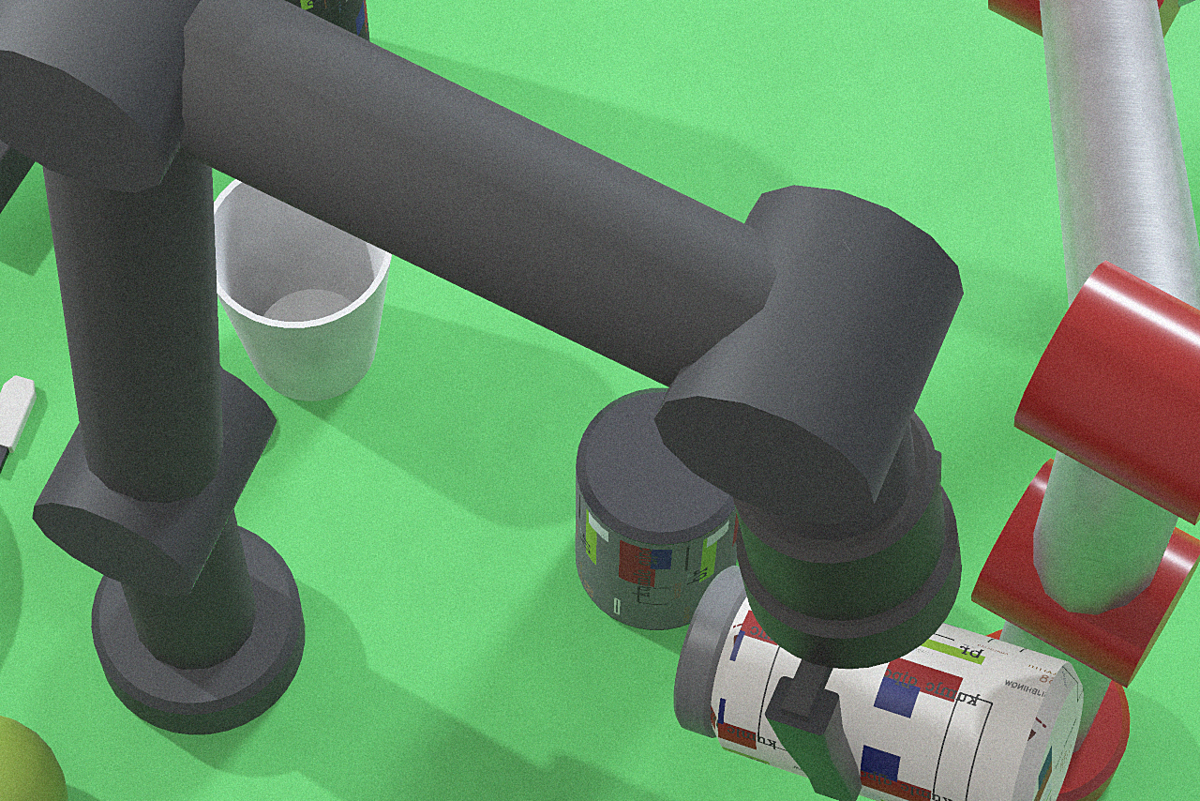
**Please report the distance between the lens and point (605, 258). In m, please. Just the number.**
0.98

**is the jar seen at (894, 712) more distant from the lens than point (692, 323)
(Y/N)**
Y

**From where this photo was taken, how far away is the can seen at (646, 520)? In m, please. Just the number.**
1.41

